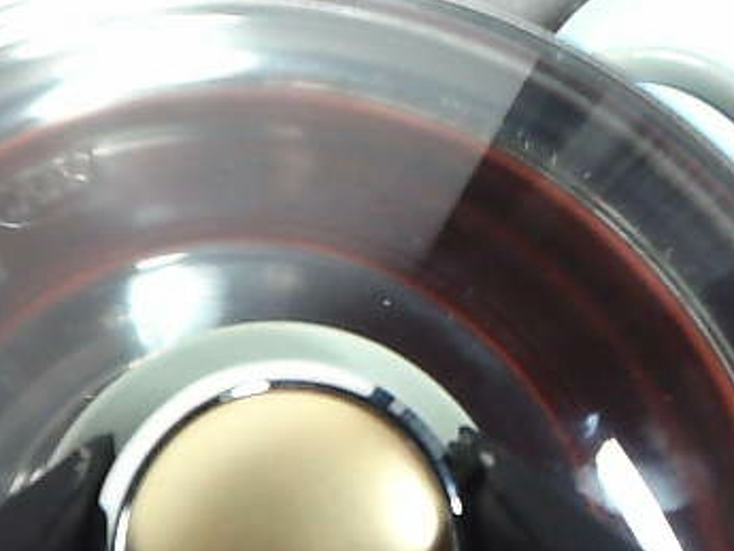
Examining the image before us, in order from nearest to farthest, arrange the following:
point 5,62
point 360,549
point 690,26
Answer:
point 360,549
point 5,62
point 690,26

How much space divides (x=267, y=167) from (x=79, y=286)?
47mm

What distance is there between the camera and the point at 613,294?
19.8 cm

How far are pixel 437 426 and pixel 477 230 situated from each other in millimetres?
84

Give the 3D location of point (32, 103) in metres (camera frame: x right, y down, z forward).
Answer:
(-0.068, -0.035, 0.192)

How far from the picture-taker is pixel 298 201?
20.5 centimetres

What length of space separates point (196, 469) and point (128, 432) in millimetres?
18

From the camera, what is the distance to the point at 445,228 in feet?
0.673

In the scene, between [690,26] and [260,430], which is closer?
[260,430]

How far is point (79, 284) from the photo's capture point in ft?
0.656

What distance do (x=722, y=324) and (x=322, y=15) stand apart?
100 millimetres

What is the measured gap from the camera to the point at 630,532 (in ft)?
0.620

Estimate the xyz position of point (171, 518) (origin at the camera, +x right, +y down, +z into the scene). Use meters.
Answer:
(-0.021, 0.027, 0.105)

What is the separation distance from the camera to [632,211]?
19.9 cm

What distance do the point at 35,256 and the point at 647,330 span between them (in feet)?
0.410

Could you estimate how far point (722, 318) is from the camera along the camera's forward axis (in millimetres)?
191

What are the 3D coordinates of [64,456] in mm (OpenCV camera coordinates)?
(-41, 24, 128)

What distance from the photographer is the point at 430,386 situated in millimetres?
133

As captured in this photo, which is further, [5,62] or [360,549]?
[5,62]

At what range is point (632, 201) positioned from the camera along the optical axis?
199 mm

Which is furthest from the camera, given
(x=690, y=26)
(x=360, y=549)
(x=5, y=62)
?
(x=690, y=26)

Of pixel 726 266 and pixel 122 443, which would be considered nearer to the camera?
pixel 122 443

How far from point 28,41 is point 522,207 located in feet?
0.350
